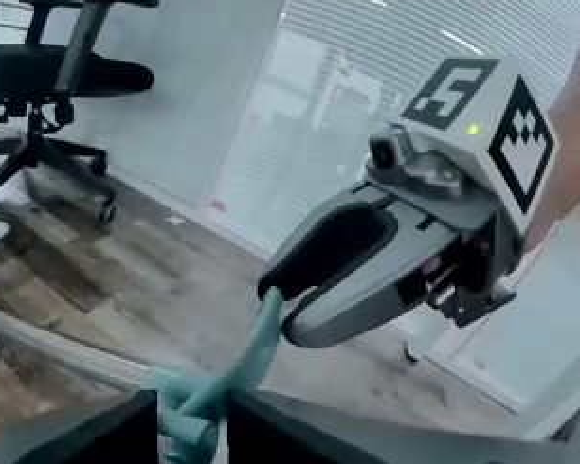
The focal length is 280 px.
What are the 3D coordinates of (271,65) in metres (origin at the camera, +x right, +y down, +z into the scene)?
(-0.031, -0.534, 0.875)

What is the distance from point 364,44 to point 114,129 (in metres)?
0.973

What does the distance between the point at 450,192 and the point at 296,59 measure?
876 millimetres

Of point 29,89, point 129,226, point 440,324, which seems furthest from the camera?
point 440,324

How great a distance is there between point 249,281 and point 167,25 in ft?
3.143

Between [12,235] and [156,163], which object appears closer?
[12,235]

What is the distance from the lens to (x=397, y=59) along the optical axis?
0.829 meters

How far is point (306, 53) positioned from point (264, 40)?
0.140m

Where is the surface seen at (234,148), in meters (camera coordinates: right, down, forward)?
(-0.181, -0.291, 0.968)

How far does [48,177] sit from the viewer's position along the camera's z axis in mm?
798

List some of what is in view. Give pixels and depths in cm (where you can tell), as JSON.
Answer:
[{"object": "teal handle", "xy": [215, 387], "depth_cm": 10.3}, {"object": "black office chair", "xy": [25, 55], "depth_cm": 40.6}, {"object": "long metal pole", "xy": [46, 347]}]

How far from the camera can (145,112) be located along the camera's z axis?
0.970 m

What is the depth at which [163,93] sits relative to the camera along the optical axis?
940 millimetres

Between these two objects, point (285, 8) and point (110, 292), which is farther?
point (285, 8)

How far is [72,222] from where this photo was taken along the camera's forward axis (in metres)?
0.677

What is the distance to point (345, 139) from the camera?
3.005ft

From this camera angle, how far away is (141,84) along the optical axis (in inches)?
27.28

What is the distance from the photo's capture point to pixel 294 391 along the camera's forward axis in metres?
0.606
